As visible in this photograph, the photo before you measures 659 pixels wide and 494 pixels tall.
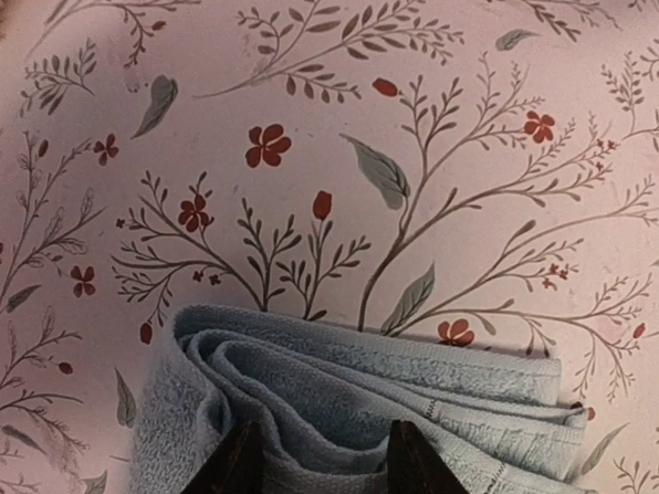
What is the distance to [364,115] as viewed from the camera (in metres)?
0.128

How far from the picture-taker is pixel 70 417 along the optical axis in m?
0.132

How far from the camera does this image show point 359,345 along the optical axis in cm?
12.4

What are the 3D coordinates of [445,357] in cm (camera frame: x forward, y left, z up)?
(12.3, -4.0, -3.8)

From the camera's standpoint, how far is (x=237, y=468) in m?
0.067

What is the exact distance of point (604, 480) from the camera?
0.410 ft

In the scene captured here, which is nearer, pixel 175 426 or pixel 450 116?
pixel 175 426

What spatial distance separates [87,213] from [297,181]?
8.8 centimetres

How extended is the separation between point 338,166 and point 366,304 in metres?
0.049

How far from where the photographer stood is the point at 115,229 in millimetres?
131

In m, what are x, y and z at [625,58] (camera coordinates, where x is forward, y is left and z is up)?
(0.124, -0.140, 0.089)

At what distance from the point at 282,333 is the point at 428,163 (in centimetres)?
7.8

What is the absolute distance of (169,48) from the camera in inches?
5.13

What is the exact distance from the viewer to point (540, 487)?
107 mm

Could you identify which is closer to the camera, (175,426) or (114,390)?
(175,426)

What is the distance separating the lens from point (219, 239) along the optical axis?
0.130m

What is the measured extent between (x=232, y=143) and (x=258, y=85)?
24 millimetres

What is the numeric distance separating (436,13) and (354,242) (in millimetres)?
98

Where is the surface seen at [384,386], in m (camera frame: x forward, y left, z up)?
(0.118, -0.018, -0.046)

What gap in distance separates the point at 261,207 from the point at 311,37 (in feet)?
0.224

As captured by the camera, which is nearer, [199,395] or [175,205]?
[199,395]
